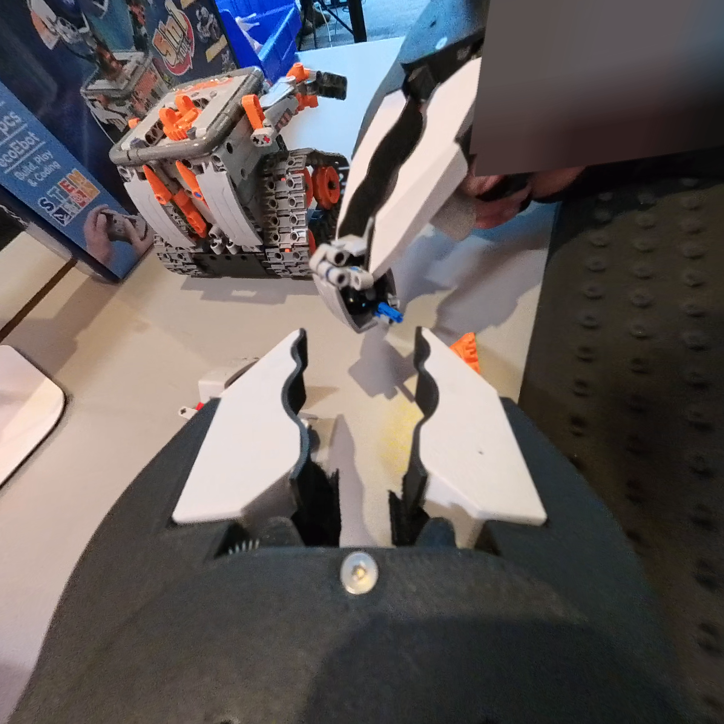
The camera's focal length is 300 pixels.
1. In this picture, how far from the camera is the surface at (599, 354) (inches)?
It's 6 inches away.
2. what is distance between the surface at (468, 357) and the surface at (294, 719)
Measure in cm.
They're about 18 centimeters apart.
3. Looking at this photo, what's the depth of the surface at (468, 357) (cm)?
20 centimeters from the camera.
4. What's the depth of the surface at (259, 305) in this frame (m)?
Close to 0.27 meters.
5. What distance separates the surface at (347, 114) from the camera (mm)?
Close to 391 millimeters.
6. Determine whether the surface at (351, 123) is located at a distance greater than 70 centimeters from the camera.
No.
